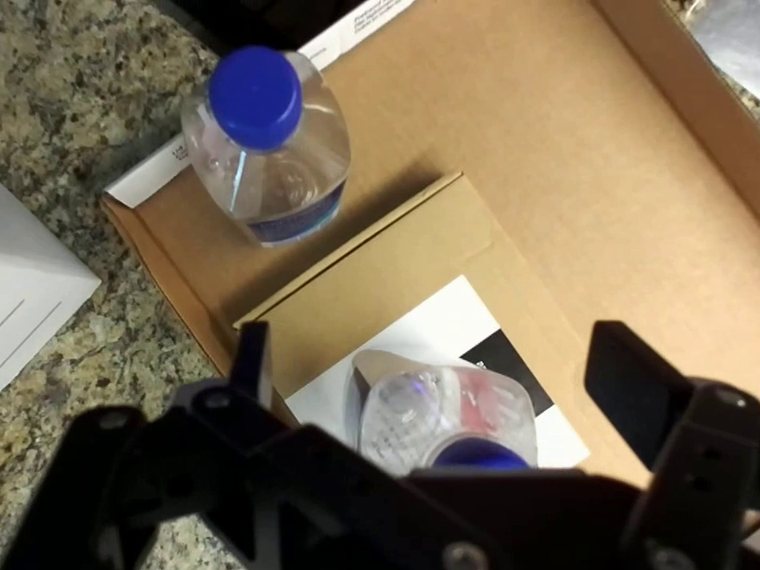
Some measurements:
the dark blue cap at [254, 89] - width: 1.2 inches
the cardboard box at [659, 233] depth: 14.5 inches
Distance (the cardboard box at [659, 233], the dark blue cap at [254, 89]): 11.7 inches
